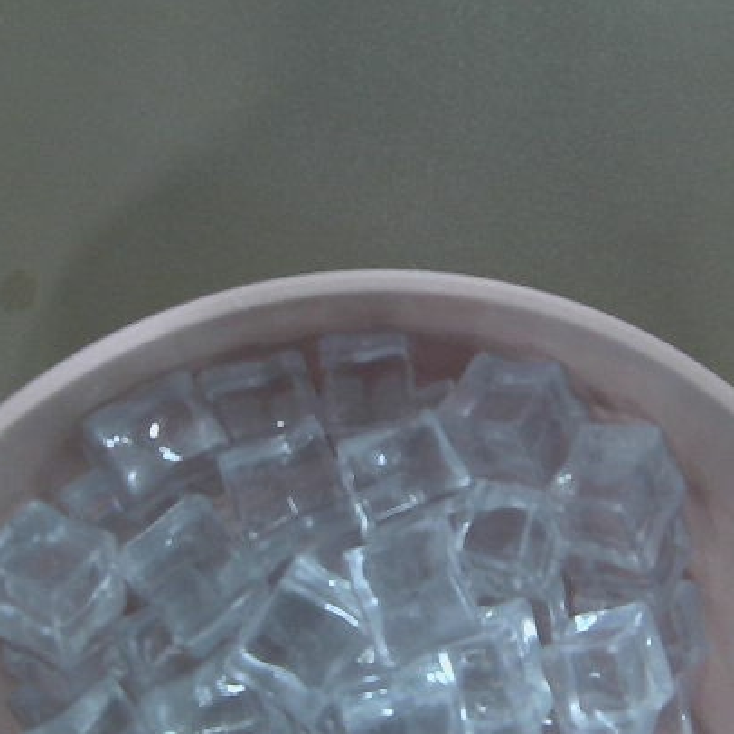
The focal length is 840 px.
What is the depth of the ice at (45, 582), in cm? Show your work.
Physical size ≈ 2.8 cm
Edges: (15, 646), (74, 522)
Size in the image = √((74 − 15)² + (646 − 522)²) = 137 px
Depth = focal length × physical size / size in the image = 840 × 2.8 / 137 = 17.2 cm
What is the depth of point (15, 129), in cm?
22.6
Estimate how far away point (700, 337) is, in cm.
24.5
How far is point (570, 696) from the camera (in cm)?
19.0
